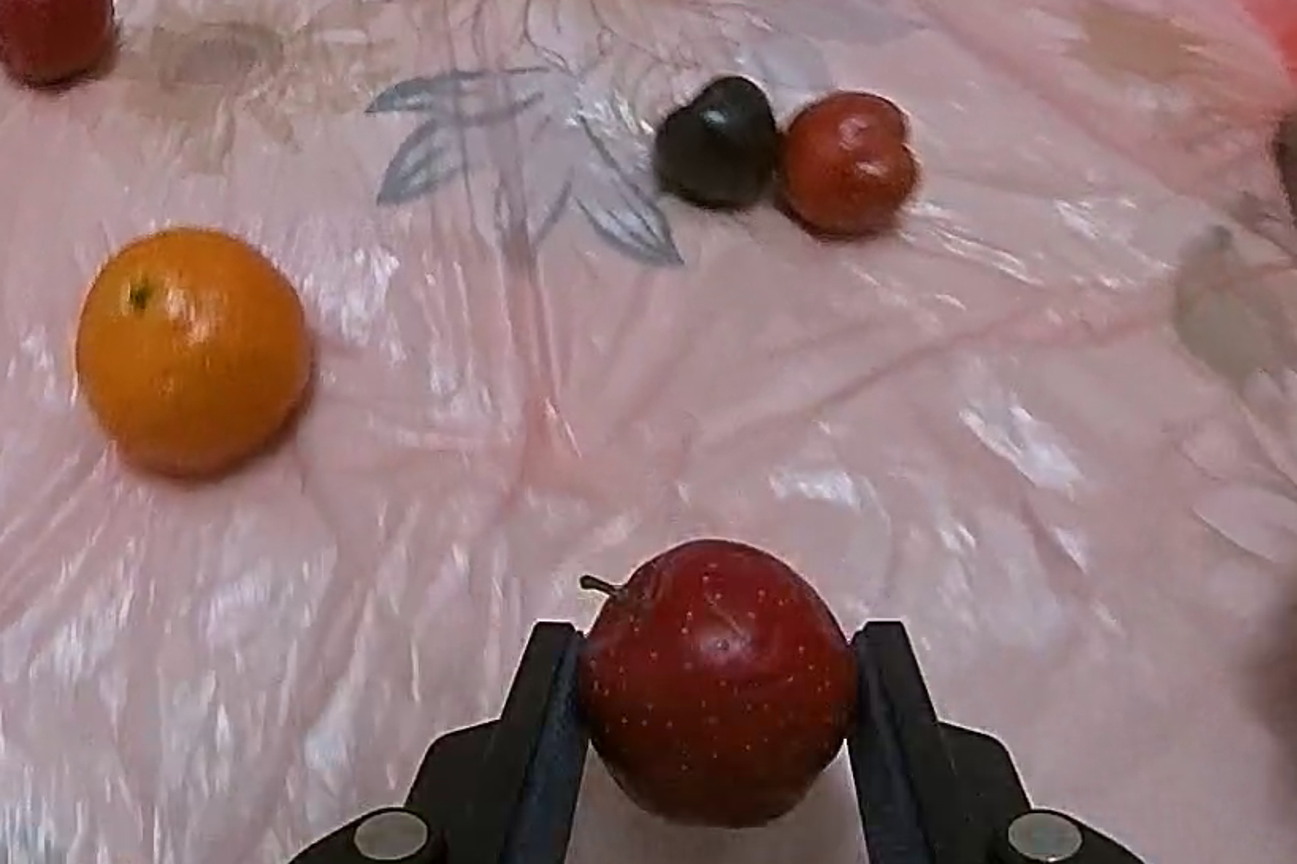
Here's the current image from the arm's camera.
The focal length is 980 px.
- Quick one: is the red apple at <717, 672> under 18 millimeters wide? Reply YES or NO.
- NO
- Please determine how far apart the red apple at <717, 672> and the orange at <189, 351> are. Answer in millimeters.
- 107 millimeters
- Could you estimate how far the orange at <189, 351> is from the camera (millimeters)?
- 147 millimeters
